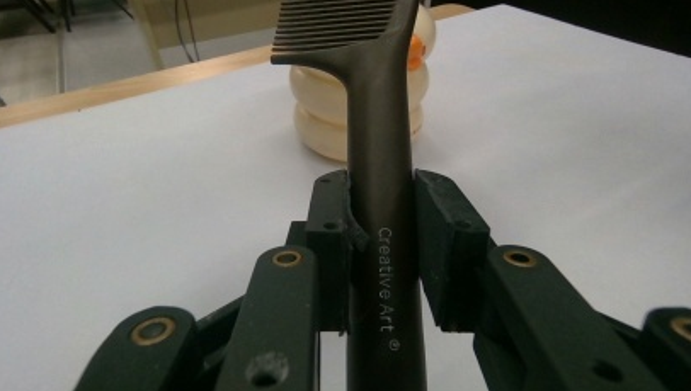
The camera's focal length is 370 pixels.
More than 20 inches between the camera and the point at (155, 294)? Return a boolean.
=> false
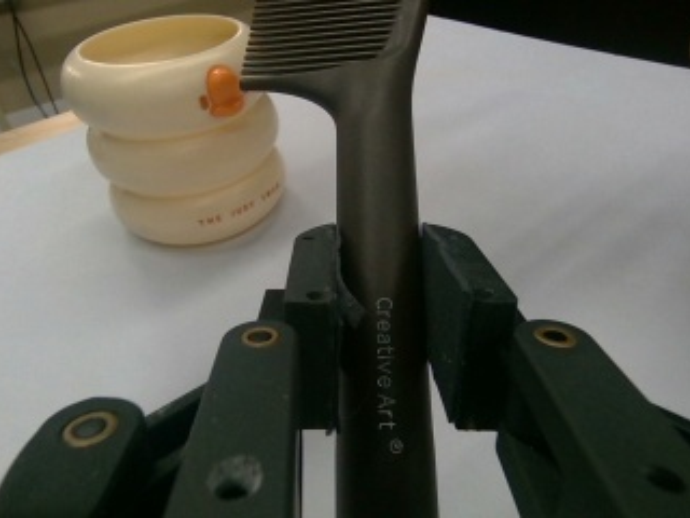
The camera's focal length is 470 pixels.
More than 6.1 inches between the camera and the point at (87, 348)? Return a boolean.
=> true
